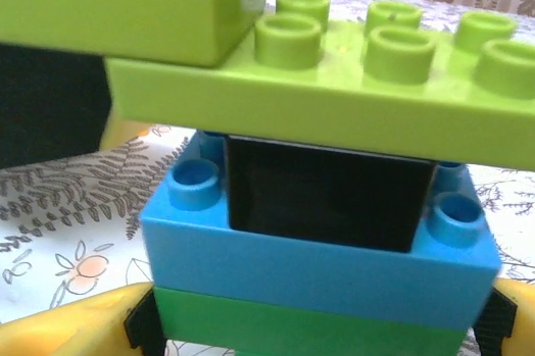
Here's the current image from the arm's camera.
If this image were projected onto a thin screen and watched from behind the screen, would the blue brick @ [435, 285] appear to the left or right of the green lego brick @ [345, 342]? Left
To drag the blue brick @ [435, 285] toward the middle of the image, which side of it do you hold, left or right? Left
Turn the image a quarter turn counterclockwise. Which of the green lego brick @ [345, 342] or the blue brick @ [435, 285] would then be further right? The green lego brick
